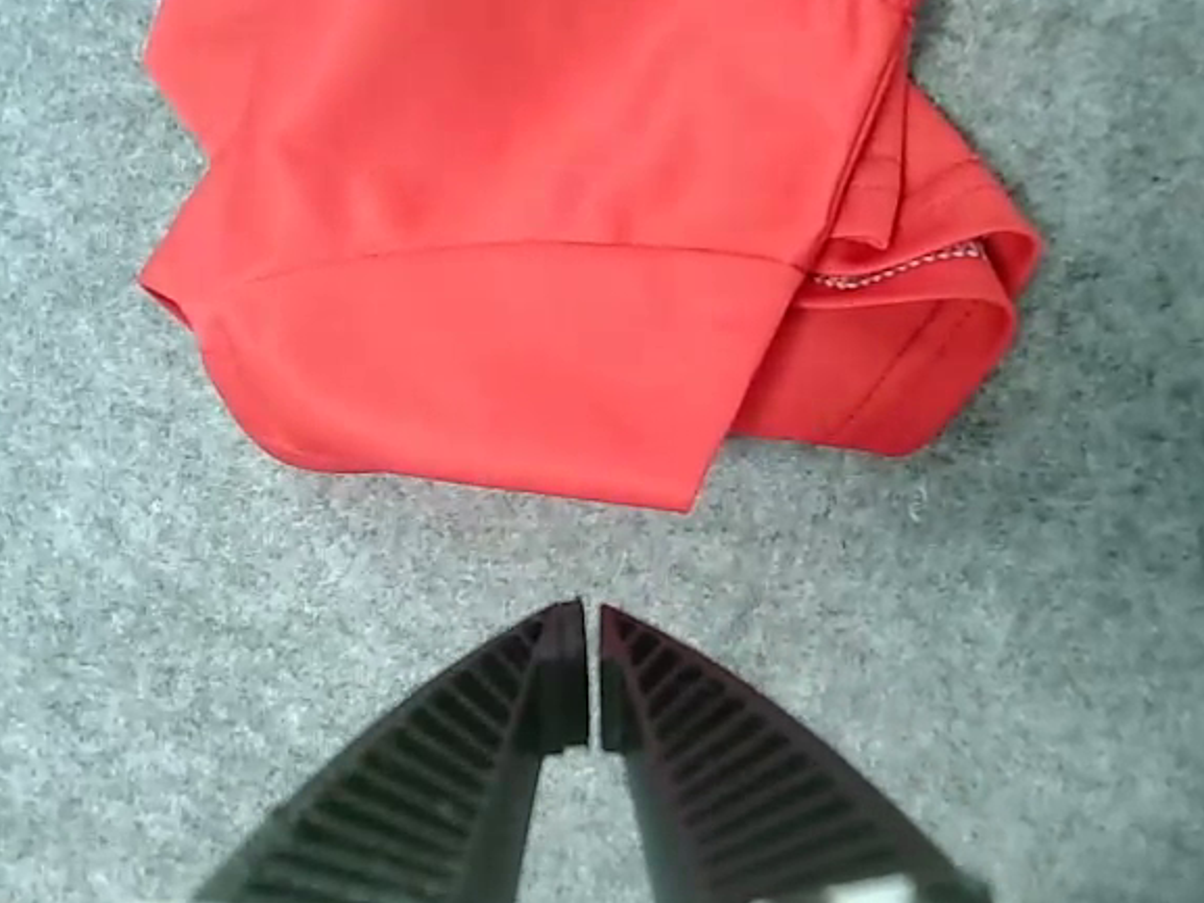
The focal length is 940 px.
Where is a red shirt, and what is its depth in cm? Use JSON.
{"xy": [543, 215], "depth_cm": 19.8}
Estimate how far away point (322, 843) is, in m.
0.09
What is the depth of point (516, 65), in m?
0.19
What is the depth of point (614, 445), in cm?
18.3
